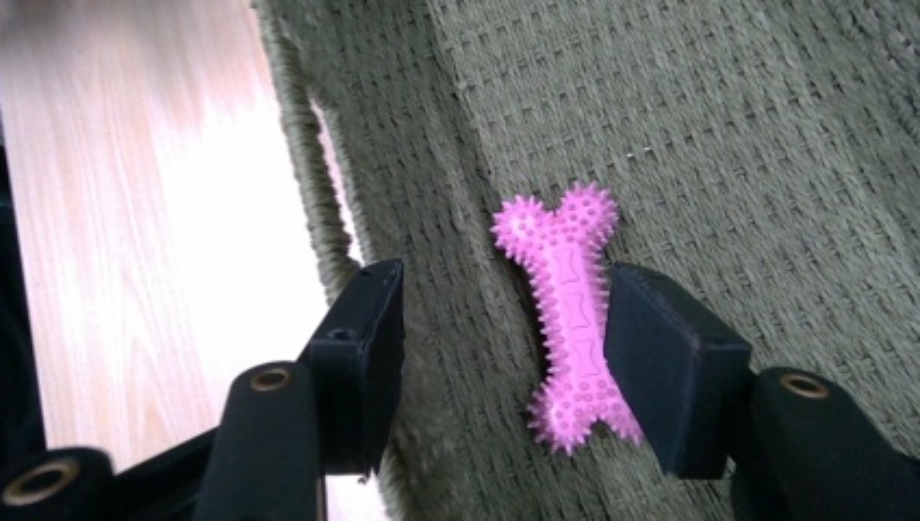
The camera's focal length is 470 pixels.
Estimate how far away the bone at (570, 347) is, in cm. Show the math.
Physical size ≈ 10.1 cm
Edge pixels: (553, 210), (582, 442)
Size in the image = √((582 − 553)² + (442 − 210)²) = 234 px
Distance = focal length × physical size ÷ size in the image = 470 × 10.1 ÷ 234 = 20.3 cm
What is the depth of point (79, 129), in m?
0.32
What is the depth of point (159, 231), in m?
0.29
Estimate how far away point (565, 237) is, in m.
0.21
